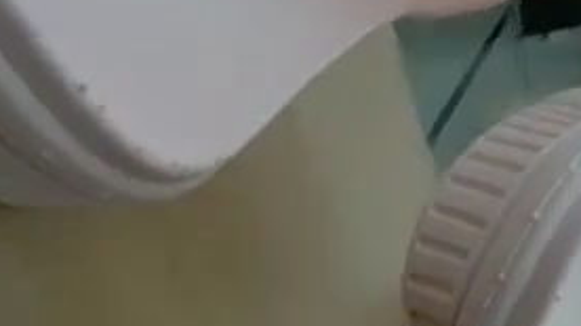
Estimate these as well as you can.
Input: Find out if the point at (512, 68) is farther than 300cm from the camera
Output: Yes.
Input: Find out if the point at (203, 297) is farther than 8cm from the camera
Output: Yes.
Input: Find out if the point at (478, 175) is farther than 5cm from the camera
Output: Yes.
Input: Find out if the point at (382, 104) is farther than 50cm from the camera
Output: No.
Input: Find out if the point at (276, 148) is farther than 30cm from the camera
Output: No.
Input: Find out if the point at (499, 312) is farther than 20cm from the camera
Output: No.
